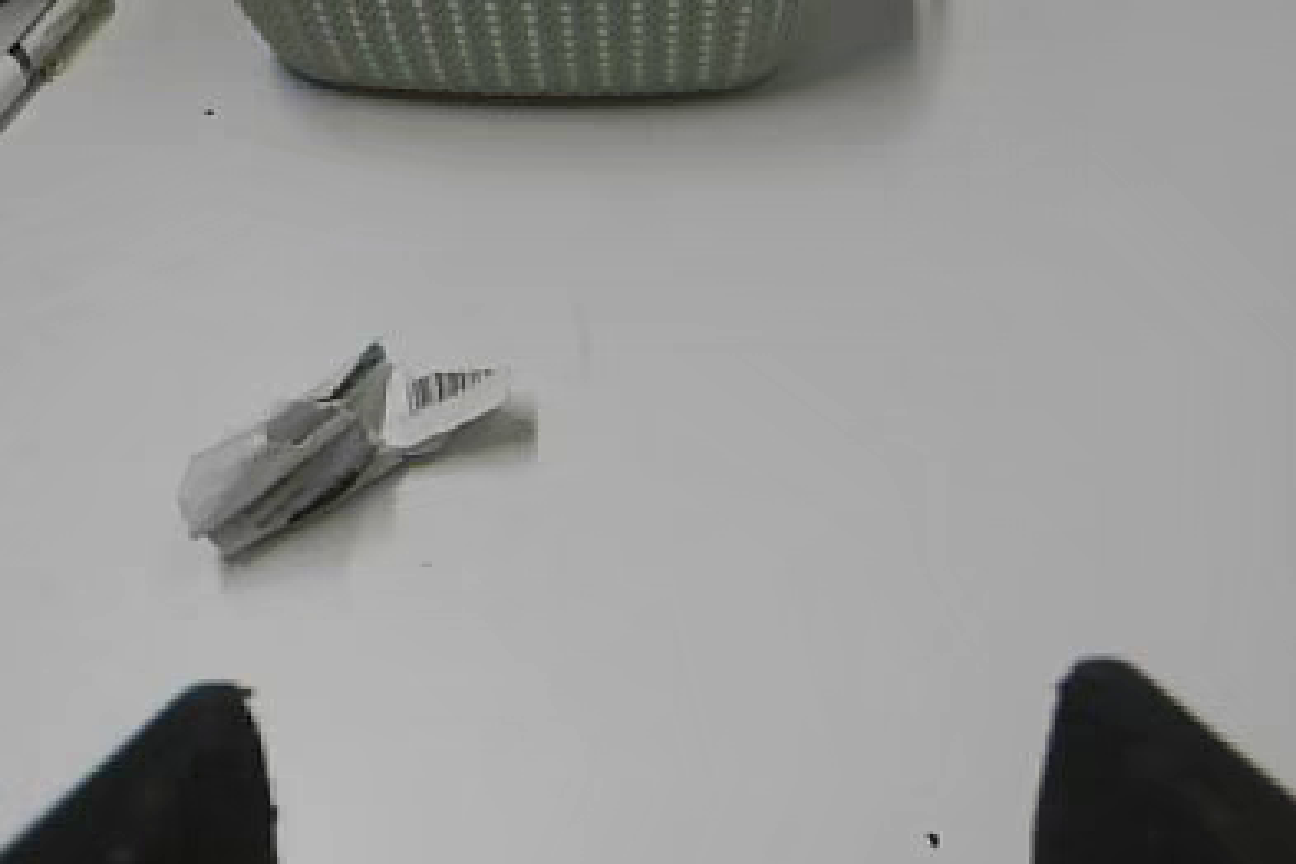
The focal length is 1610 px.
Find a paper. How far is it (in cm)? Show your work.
Location: (377, 417)
Edges: (183, 517), (459, 370)
Size in pixels = √((459 - 183)² + (517 - 370)²) = 313 px
Real size ≈ 8.5 cm
Depth = focal length × real size / size in pixels = 1610 × 8.5 / 313 = 43.7 cm
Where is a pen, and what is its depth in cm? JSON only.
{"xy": [31, 61], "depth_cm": 52.7}
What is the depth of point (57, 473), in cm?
42.7
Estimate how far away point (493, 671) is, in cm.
38.6
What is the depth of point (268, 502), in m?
0.40
